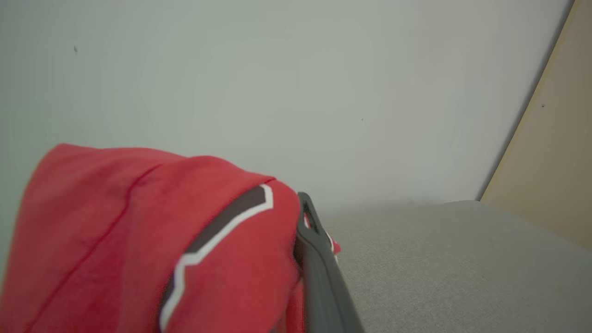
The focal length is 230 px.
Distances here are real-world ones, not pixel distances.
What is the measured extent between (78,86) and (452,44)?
0.733m

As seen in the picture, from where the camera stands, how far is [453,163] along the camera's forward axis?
2.365ft

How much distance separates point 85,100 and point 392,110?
1.911 ft

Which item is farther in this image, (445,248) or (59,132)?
(445,248)

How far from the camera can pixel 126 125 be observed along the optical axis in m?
0.354

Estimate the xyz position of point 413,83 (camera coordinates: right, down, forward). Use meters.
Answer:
(0.276, -0.235, 0.524)

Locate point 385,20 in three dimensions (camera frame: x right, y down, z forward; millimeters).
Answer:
(178, -322, 438)

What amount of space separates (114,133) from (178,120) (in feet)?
0.320

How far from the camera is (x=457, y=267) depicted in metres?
0.350

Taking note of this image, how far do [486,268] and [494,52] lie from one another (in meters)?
0.576

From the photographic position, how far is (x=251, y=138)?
0.440 meters

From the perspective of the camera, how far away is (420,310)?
26.9 centimetres

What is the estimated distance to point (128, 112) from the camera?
0.347 metres

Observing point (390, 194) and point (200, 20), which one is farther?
point (390, 194)

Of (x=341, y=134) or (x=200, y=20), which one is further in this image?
(x=341, y=134)

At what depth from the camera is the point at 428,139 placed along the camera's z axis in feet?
2.040

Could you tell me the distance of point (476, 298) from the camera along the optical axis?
0.296 meters

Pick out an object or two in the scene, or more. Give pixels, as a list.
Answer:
- jersey [139, 241]
